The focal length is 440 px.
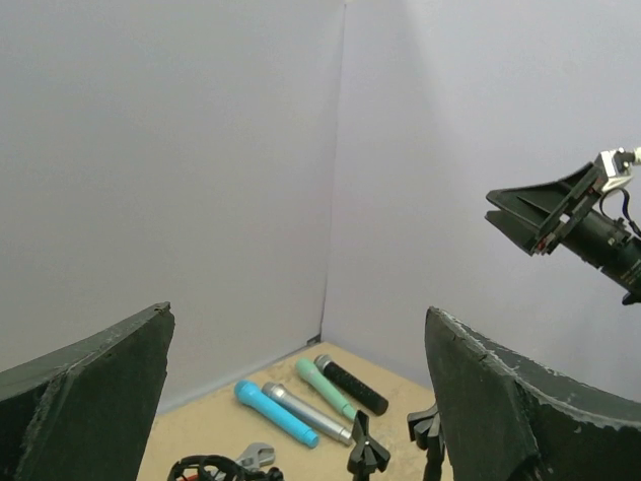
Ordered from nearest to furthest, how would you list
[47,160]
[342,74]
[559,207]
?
[559,207] → [47,160] → [342,74]

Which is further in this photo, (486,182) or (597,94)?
(486,182)

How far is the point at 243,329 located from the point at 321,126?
21.61 inches

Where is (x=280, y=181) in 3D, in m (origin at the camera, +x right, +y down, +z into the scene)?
(-0.097, -0.144, 1.060)

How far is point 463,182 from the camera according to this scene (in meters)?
0.98

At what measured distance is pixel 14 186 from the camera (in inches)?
25.98

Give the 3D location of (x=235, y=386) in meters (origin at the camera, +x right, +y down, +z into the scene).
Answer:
(-0.189, 0.324, 0.969)

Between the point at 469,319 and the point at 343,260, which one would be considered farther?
the point at 343,260

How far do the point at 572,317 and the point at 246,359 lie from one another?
74.5 cm

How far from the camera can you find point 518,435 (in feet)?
0.26

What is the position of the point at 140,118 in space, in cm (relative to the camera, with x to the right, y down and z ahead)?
(-32.2, -21.9, 77.9)

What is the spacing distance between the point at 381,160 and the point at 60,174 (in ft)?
2.35

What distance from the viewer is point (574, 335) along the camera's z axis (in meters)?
0.86

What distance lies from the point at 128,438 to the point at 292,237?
1.03 m

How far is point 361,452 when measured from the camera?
52.6 centimetres

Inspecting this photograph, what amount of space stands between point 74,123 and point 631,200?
38.00 inches

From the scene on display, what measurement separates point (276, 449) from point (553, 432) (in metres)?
0.86

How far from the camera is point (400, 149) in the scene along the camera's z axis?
1.08 m

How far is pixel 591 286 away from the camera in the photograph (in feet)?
2.72

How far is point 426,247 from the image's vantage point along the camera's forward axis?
105.6 cm

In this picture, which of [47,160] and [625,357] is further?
[625,357]

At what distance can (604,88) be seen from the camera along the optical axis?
78.1 cm

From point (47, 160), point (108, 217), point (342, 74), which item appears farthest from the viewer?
point (342, 74)
